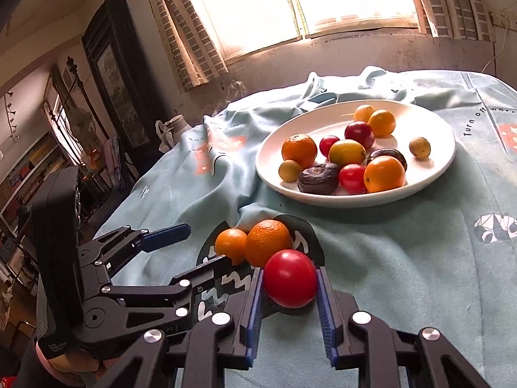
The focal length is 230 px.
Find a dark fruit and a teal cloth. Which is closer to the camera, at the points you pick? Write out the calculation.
Dark fruit: at (316, 180), depth ≈ 22.5 cm
Teal cloth: at (467, 266), depth ≈ 13.9 cm
Depths: 13.9 < 22.5
Answer: teal cloth
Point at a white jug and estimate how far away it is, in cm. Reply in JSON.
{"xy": [170, 132], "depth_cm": 98.3}
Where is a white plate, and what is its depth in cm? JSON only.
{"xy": [415, 120], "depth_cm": 28.3}
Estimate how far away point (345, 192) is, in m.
0.230
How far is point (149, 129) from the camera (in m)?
1.326
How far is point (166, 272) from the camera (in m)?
0.240
